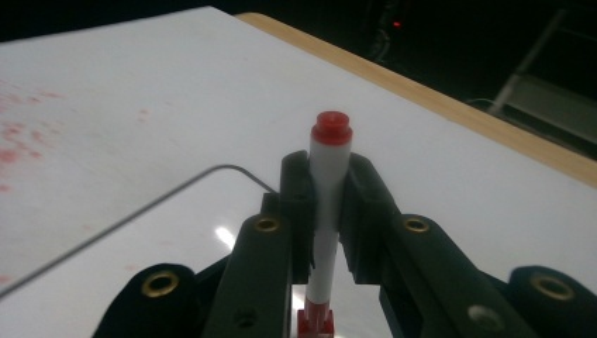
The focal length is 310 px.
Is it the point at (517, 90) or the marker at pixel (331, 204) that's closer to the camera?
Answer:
It looks like the marker at pixel (331, 204) is nearer.
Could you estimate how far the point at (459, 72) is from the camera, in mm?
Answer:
1496mm from the camera.
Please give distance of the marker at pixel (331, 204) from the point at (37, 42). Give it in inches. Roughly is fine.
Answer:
Close to 16in.
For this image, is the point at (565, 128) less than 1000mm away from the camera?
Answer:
no
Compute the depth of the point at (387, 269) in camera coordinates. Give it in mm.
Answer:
That's 75mm.
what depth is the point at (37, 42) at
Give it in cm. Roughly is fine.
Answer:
Its depth is about 33cm.
